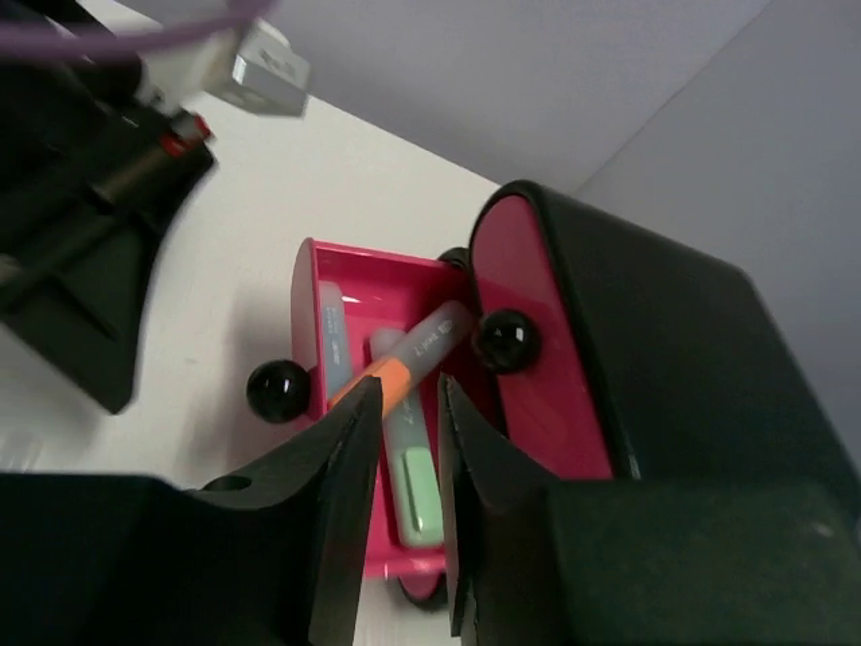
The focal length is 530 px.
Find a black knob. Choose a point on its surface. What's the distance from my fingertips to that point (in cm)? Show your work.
Where the fingertips would meet: at (408, 389), depth ≈ 14.9 cm
Black knob: at (279, 384), depth ≈ 23.8 cm
Forward = object depth - fingertip depth = 23.8 - 14.9 = 8.9 cm
Right of the fingertips ≈ -6.2 cm
Down from the fingertips ≈ 0.8 cm
Straight-line distance = sqrt(forward^2 + right^2 + down^2) = sqrt(8.9^2 + (-6.2)^2 + 0.8^2) = 10.9 cm
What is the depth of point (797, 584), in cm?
3.0
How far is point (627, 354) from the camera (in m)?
0.226
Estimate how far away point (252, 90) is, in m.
0.220
